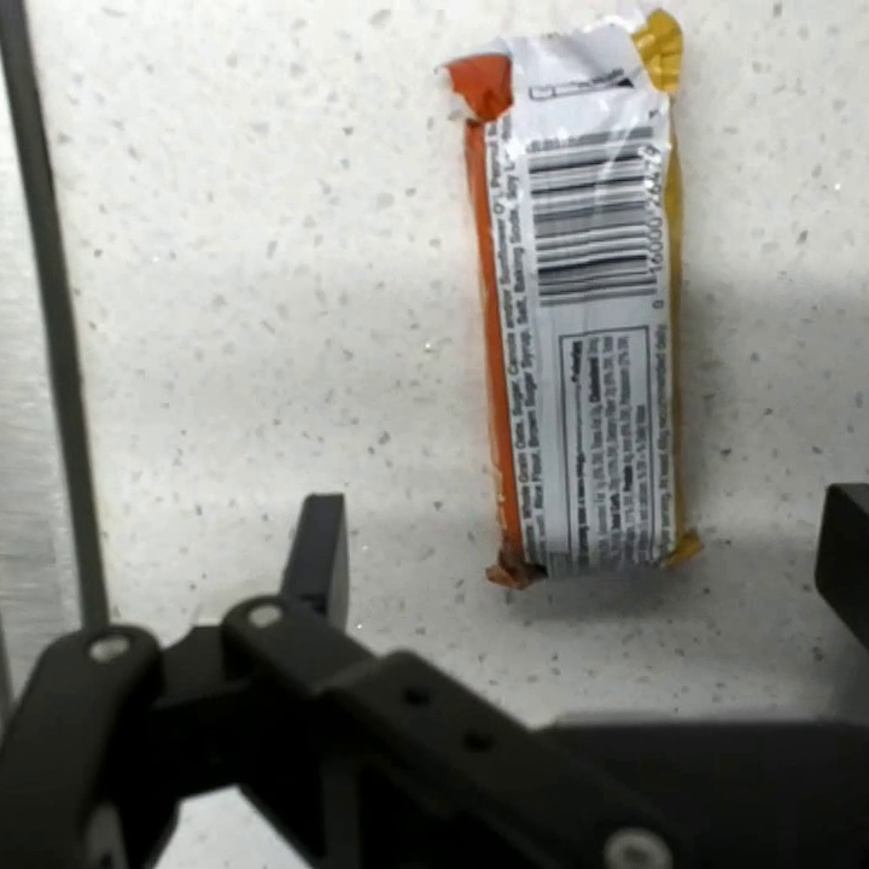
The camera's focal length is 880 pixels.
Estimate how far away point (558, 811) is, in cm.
7.3
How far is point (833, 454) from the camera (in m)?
0.209
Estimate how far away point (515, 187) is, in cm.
17.0
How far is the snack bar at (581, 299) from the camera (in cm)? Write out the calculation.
Physical size ≈ 3.9 cm
Edge pixels: (482, 308), (678, 291)
Size in the image = √((678 − 482)² + (308 − 291)²) = 197 px
Depth = focal length × physical size ÷ size in the image = 880 × 3.9 ÷ 197 = 17.4 cm
